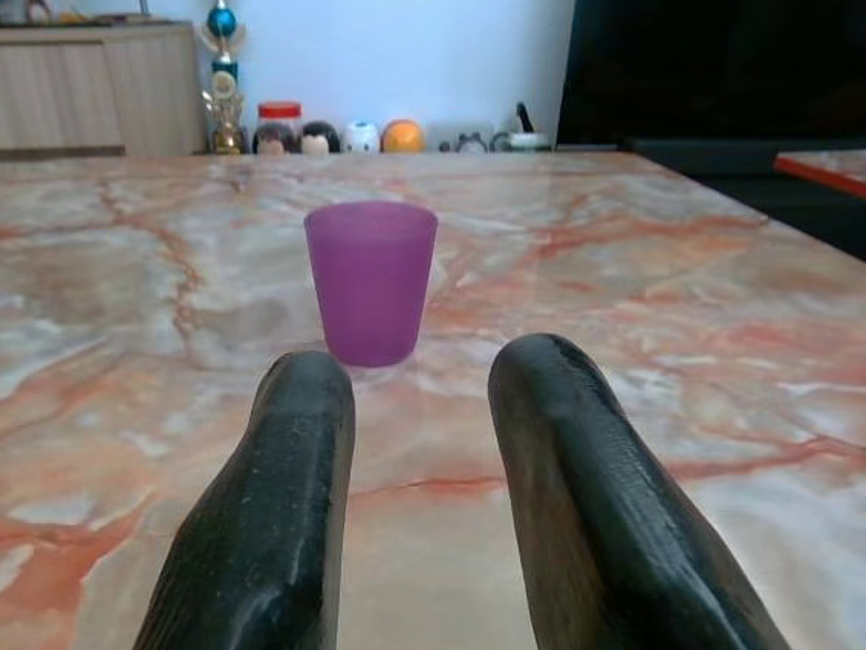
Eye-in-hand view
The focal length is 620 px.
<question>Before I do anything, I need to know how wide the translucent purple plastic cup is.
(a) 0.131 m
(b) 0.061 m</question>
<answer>b</answer>
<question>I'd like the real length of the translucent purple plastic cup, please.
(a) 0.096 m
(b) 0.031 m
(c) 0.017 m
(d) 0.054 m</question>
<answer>a</answer>
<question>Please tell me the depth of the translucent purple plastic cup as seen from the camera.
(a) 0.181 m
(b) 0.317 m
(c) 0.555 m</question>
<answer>b</answer>
